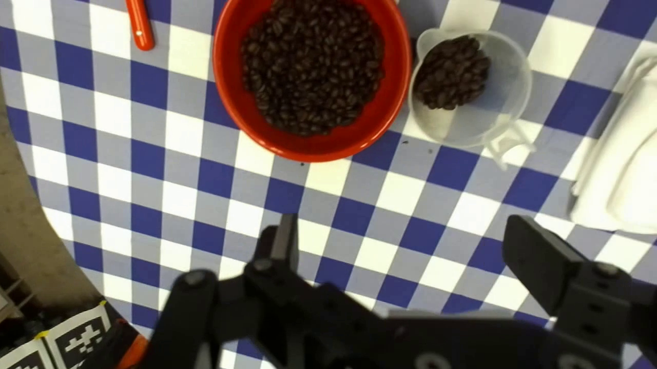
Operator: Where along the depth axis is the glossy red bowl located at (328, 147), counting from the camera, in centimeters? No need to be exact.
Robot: 34
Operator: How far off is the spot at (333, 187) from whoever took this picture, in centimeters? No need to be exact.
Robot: 41
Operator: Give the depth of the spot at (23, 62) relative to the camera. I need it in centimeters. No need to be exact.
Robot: 40
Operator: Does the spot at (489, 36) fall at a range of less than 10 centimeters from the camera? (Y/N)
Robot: N
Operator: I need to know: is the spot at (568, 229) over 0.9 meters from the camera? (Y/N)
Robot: N
